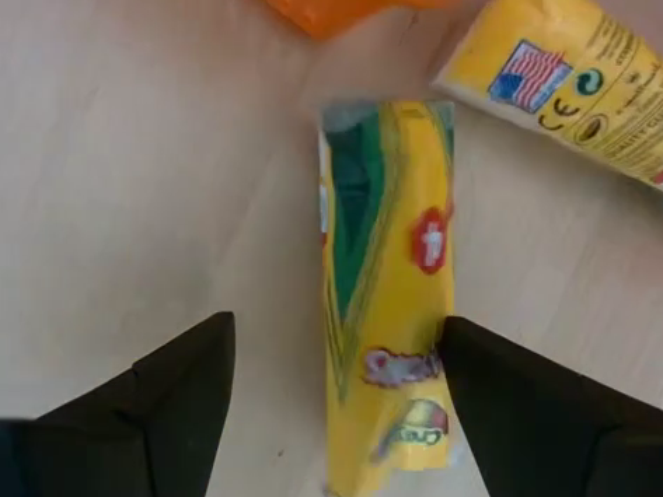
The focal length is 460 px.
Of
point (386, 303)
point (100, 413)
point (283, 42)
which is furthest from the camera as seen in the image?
point (283, 42)

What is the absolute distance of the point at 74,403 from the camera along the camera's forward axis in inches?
2.36

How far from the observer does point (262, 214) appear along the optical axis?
0.145m

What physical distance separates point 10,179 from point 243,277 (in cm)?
7.4

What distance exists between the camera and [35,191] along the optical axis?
0.411 ft

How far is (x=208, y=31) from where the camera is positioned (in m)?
0.140

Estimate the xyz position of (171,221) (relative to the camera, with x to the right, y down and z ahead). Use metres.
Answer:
(-0.050, -0.008, 0.137)

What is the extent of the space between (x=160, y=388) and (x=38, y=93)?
0.108 metres

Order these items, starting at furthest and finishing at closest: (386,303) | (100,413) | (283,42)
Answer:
(283,42) > (386,303) > (100,413)

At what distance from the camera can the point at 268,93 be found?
144mm

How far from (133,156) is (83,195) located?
1.9cm

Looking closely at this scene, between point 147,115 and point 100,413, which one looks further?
point 147,115

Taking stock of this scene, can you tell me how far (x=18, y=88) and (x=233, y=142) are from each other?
0.064m

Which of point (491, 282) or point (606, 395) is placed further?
point (491, 282)

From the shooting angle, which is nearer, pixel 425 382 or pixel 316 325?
pixel 425 382

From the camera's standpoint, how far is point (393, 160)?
0.109m

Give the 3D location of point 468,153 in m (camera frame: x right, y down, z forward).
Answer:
(0.044, -0.031, 0.151)

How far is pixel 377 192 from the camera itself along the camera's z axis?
0.110 meters

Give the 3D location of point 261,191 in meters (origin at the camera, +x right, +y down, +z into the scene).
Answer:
(-0.023, -0.018, 0.144)

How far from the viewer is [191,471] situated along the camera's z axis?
0.245 ft

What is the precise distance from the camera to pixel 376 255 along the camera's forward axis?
110 mm

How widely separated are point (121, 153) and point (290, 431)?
0.103 meters

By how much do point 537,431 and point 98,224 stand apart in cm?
12.2
